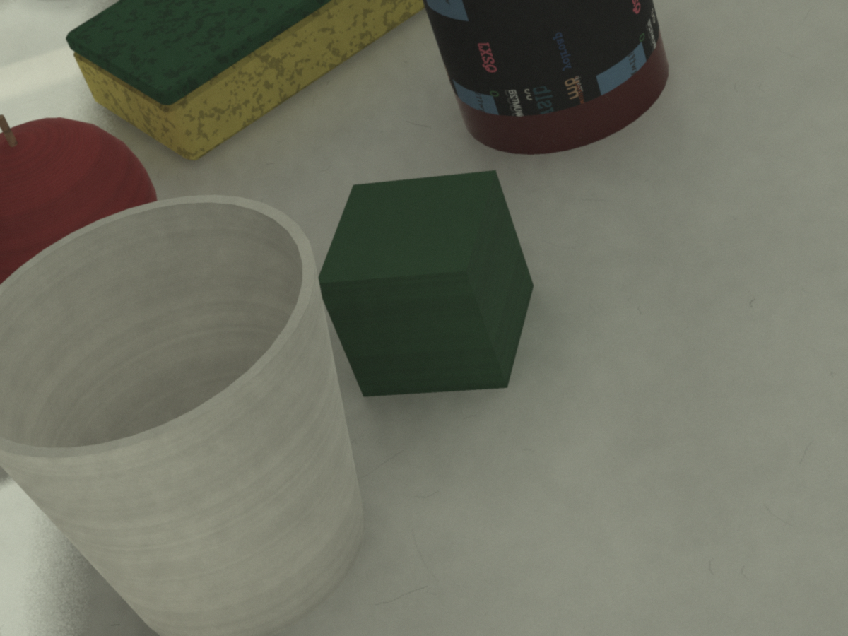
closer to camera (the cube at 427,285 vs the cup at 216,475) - the cup
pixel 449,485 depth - 511mm
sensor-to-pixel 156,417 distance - 521mm
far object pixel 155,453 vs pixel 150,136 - pixel 150,136
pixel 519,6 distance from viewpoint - 576mm
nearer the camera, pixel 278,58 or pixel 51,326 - pixel 51,326
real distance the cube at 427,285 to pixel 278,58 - 180mm
